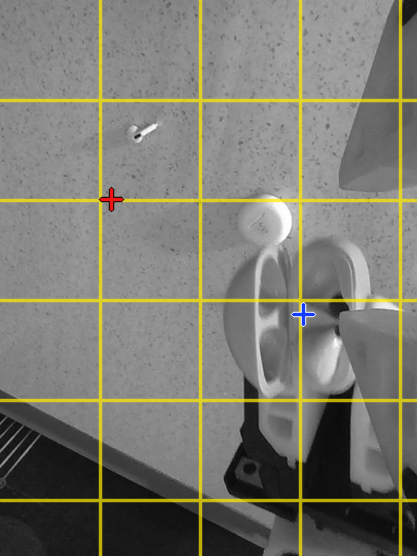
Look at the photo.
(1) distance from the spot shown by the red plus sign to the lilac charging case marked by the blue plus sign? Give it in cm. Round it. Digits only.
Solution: 34
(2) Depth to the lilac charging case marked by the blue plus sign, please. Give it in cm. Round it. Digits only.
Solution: 13
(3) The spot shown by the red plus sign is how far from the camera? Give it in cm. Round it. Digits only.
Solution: 42
